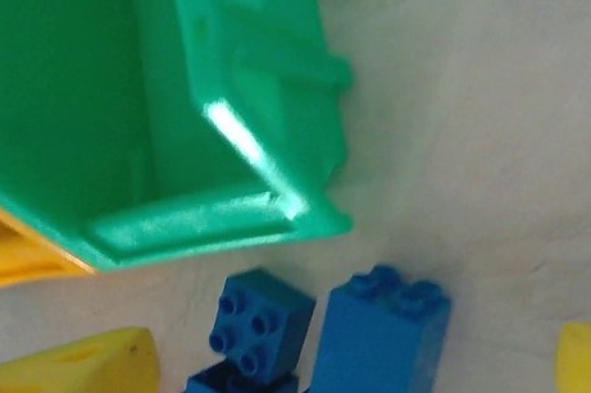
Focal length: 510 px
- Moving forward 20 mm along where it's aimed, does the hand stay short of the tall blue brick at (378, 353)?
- yes
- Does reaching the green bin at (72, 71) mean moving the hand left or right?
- left
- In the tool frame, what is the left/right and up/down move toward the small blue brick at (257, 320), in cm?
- left: 4 cm, down: 6 cm
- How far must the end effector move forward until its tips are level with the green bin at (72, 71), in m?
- 0.13 m
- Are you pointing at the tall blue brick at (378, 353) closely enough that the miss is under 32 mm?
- no
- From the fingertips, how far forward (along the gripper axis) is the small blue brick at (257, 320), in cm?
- 7 cm
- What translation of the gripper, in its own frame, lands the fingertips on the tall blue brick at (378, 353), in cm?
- right: 1 cm, down: 5 cm, forward: 4 cm
